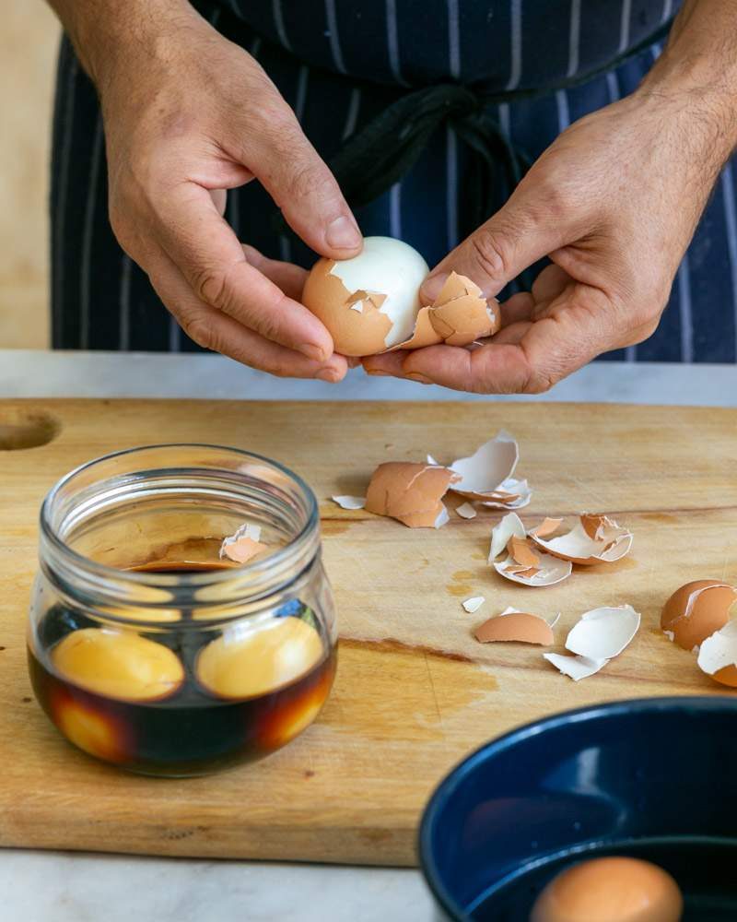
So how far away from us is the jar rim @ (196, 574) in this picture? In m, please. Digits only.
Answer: 0.70
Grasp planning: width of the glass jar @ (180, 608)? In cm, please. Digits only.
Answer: 11
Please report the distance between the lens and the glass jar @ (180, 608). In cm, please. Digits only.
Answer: 70
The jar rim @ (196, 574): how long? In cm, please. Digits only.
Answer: 10
